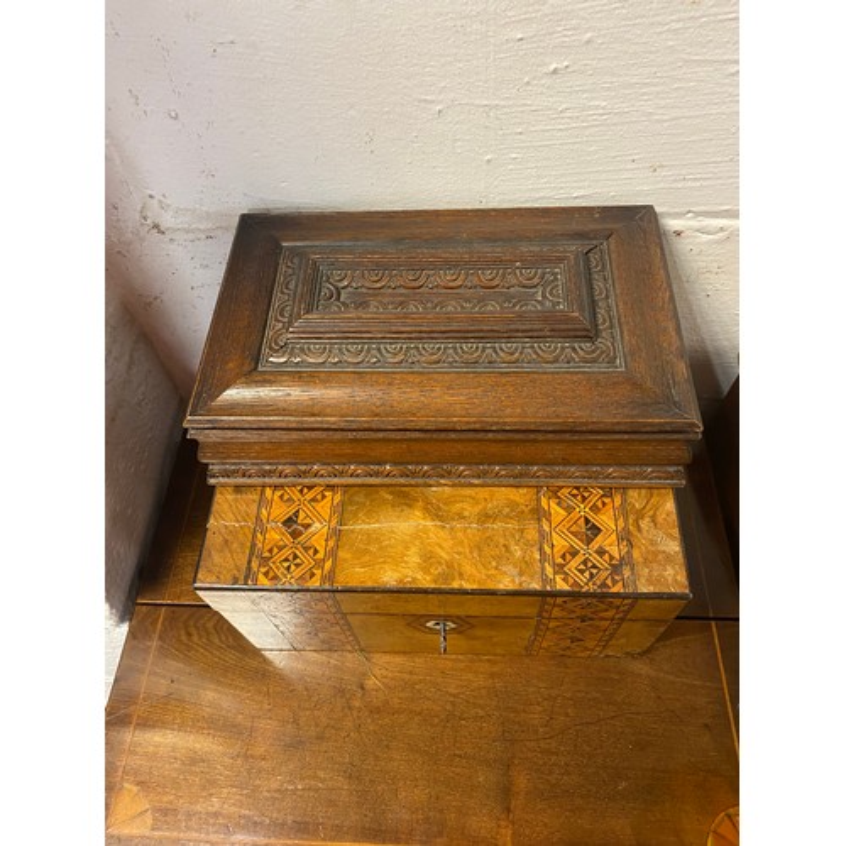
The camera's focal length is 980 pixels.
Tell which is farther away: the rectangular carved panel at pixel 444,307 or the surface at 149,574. the surface at 149,574
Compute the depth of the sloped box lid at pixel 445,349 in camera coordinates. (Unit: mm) 626 mm
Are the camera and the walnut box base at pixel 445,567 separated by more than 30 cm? yep
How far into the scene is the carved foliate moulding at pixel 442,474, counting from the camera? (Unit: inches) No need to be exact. 25 in
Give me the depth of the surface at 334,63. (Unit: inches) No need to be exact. 24 in
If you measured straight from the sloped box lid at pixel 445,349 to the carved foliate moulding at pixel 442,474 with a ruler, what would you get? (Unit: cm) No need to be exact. 8 cm
